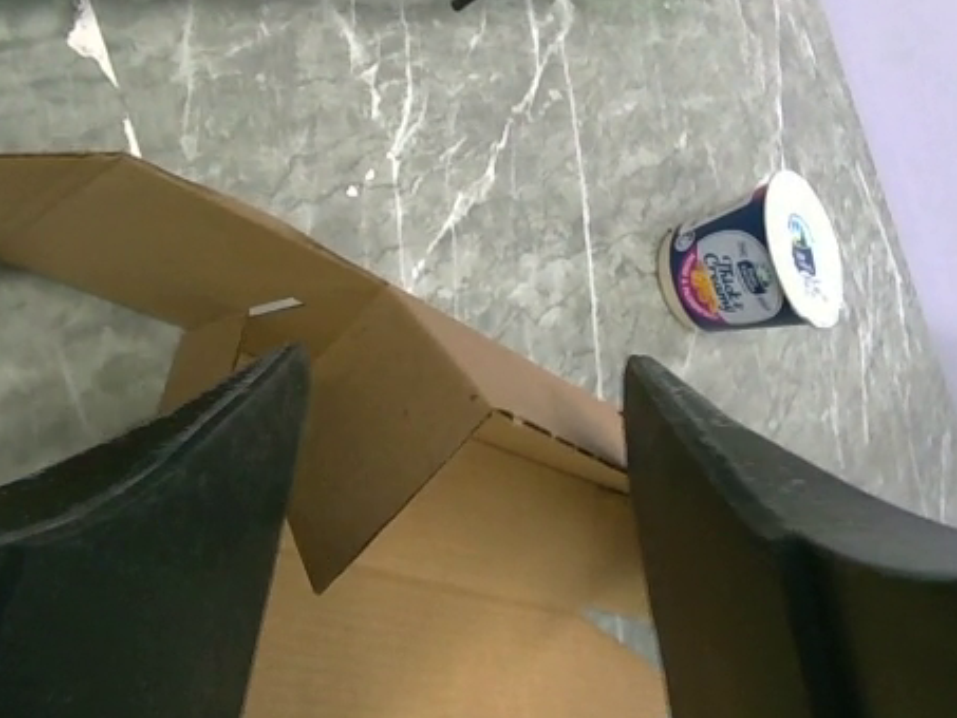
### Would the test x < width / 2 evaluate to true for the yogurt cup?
no

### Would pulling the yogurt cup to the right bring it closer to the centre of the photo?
no

